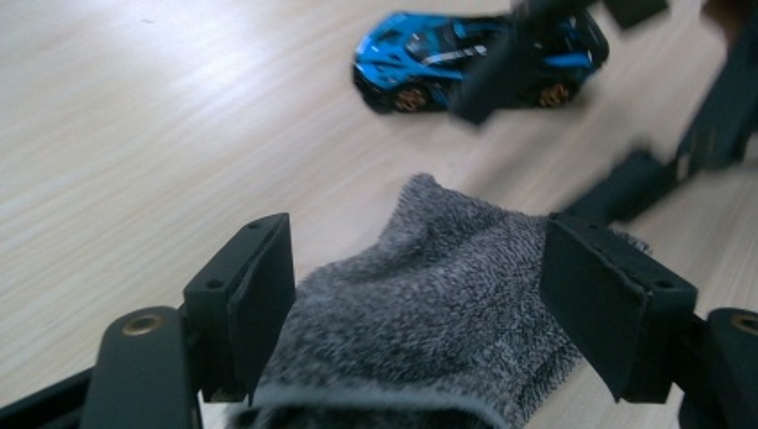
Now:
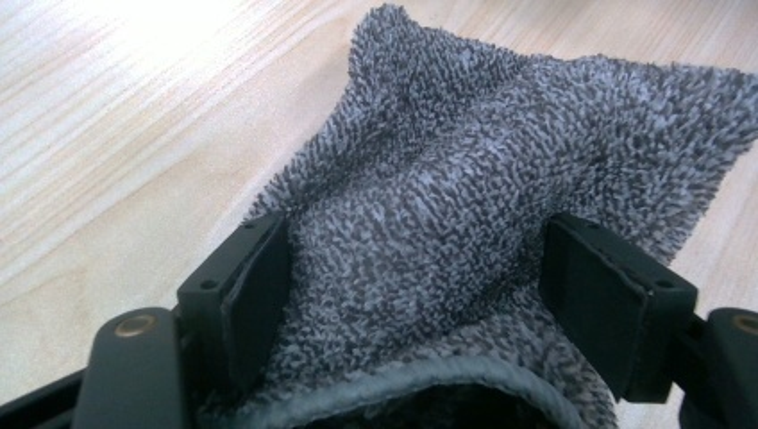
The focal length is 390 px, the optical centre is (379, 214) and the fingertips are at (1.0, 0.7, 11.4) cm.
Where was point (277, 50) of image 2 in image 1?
[343, 181]
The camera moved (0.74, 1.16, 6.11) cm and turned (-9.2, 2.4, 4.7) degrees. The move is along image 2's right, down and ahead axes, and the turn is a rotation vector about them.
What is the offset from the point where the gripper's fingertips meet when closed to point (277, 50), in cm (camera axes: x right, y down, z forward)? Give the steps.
In image 1: (343, 181)
Lens distortion: small
Corrected for the turn = (343, 181) rotated by (9.2, -2.4, -4.7) degrees = (320, 120)
Shift in y = 120 − 50 = 70 px
Pixels from centre = 120 − 214 = -94 px
Depth = (focal length × move down − pixels from centre × move ahead) ÷ shift = (390 × 1.16 − (-94) × 6.11) ÷ 70 = (452.4 − (-574.34)) ÷ 70 = 1026.74 ÷ 70 = 14.7 cm
Right of the camera = (x − centre x) × depth ÷ focal length = (277 − 379) × 14.7 ÷ 390 = -3.8 cm
Down from the camera = (y − centre y) × depth ÷ focal length = (50 − 214) × 14.7 ÷ 390 = -6.2 cm
From the fingertips = (right, down, depth) − fingertips = (-3.8, -6.2, 14.7) − (1.0, 0.7, 11.4) = (-4.8, -6.9, 3.3) cm
Is that point where the fingertips would close? no
